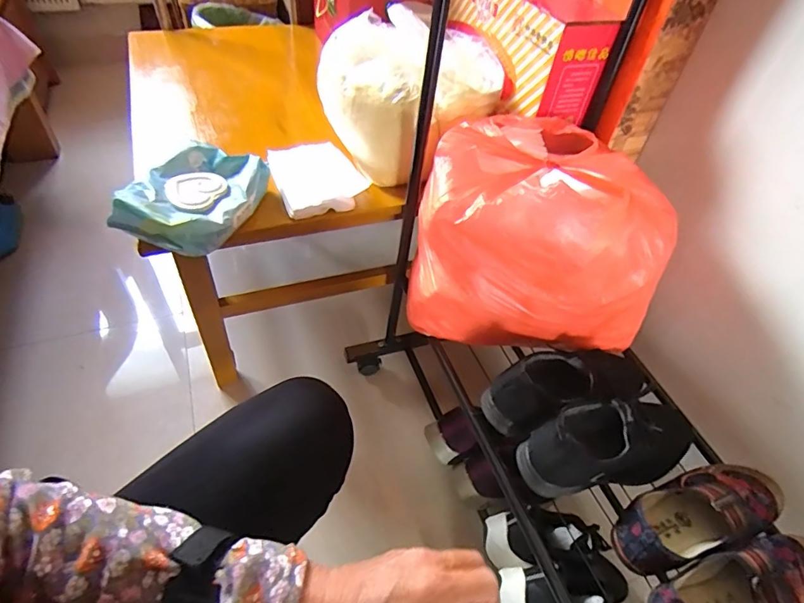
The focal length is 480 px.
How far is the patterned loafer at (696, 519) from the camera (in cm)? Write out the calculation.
Edge pixels: (615, 549), (776, 481)
Actual span across the view ~ 20.7 cm
Apparent span = sqrt((776 - 615)**2 + (549 - 481)**2) = 175 px
Depth = focal length * actual span / apparent span = 480 * 20.7 / 175 = 56.8 cm
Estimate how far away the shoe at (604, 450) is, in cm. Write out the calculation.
Edge pixels: (515, 461), (692, 432)
Actual span across the view ~ 22.9 cm
Apparent span = sqrt((692 - 515)**2 + (461 - 432)**2) = 179 px
Depth = focal length * actual span / apparent span = 480 * 22.9 / 179 = 61.4 cm
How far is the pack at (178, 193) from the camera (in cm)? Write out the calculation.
Edge pixels: (112, 197), (263, 197)
Actual span across the view ~ 20.6 cm
Apparent span = 263 - 112 = 151 px
Depth = focal length * actual span / apparent span = 480 * 20.6 / 151 = 65.5 cm
